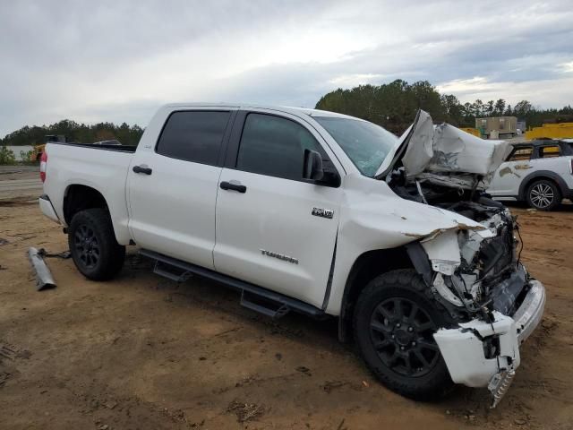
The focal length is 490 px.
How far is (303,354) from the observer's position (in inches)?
154

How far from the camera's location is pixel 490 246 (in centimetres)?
344

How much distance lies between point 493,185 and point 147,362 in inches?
395

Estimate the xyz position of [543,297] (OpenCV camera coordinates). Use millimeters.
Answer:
(1941, 625, 3719)

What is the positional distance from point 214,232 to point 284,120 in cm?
111

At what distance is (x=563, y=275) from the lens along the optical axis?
19.2 feet

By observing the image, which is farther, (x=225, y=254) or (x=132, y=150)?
(x=132, y=150)

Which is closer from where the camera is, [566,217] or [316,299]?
[316,299]

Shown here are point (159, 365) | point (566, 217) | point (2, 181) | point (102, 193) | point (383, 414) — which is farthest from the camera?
point (2, 181)

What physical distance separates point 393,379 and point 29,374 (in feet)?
8.56

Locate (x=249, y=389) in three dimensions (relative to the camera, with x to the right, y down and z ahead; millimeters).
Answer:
(-256, 1198, 3393)

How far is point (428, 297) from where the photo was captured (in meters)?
3.07

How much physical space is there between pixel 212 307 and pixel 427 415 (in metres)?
2.40

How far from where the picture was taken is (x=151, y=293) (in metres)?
5.27

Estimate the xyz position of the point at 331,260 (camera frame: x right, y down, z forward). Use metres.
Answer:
(0.32, 0.32, 3.52)

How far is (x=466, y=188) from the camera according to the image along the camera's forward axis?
12.8 feet

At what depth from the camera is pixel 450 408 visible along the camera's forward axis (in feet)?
10.5

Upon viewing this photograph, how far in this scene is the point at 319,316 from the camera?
370 cm

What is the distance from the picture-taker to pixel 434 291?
120 inches

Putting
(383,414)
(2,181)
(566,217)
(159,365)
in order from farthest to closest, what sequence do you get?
(2,181), (566,217), (159,365), (383,414)

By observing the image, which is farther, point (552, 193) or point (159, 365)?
point (552, 193)

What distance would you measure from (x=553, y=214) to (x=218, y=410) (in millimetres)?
9676

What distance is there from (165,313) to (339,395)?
6.81 feet
